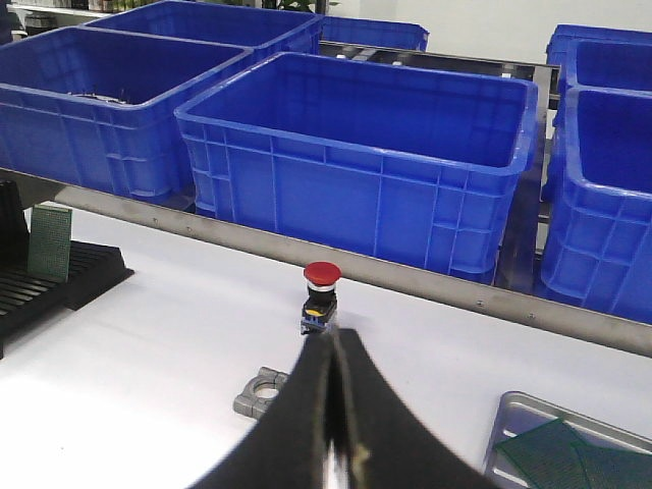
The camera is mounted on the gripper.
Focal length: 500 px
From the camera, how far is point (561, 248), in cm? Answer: Roughly 54.1 cm.
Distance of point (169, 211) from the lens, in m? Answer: The camera is 0.721 m from point (169, 211).
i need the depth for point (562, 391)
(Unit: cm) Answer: The depth is 48.4 cm.
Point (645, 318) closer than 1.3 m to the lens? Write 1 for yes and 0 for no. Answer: 1
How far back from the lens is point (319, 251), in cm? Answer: 65.1 cm.
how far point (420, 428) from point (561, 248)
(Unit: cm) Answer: My estimate is 52.4 cm.
